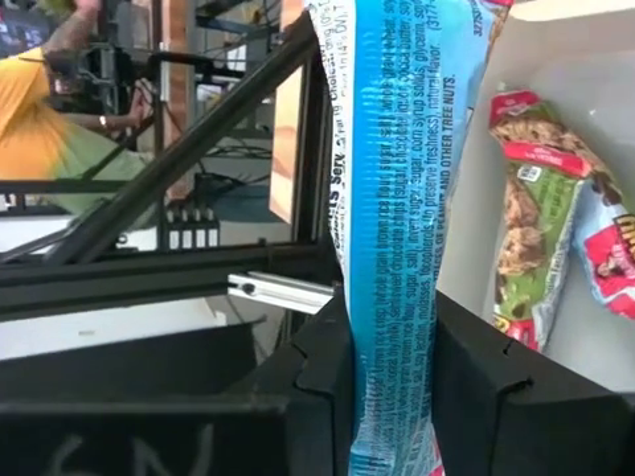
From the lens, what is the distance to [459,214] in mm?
217

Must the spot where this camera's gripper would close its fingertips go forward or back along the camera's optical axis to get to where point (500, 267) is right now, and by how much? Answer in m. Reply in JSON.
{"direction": "forward", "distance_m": 0.096}

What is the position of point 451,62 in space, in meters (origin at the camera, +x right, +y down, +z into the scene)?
(0.022, -0.029, 0.070)

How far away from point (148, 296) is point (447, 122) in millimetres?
333

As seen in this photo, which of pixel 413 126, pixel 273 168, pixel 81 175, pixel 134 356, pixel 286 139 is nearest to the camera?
pixel 413 126

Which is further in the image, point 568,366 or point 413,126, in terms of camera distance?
point 568,366

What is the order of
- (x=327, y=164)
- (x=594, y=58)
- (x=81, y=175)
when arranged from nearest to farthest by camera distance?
1. (x=594, y=58)
2. (x=327, y=164)
3. (x=81, y=175)

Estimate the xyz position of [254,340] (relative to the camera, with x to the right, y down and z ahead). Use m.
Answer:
(-0.465, 0.771, 3.303)

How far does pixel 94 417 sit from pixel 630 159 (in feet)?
0.696

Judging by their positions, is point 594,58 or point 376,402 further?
point 594,58

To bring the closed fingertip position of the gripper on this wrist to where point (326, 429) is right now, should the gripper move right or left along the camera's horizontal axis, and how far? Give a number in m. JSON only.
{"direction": "left", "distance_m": 0.019}

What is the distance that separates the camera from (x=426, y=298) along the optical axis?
0.077m

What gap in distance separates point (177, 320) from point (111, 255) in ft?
11.042

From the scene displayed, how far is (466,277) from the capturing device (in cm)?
22.3

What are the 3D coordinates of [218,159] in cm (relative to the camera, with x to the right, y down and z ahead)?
(-30.8, -25.0, 139.5)

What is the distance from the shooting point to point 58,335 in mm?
3154

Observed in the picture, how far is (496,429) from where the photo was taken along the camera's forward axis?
59 millimetres

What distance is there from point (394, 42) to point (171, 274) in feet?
1.082

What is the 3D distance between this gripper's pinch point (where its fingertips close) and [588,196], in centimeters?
12.1

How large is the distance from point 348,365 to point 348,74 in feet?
0.161

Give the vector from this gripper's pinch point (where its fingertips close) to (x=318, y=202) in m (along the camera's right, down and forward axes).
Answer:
(-0.018, -0.053, 0.322)

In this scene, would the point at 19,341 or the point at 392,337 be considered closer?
the point at 392,337

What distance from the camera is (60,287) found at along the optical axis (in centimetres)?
32.4

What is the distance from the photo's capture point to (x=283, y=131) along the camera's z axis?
1.725ft

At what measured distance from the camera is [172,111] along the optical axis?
49.59 inches

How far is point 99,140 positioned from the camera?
1.418m

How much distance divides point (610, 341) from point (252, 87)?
0.295 m
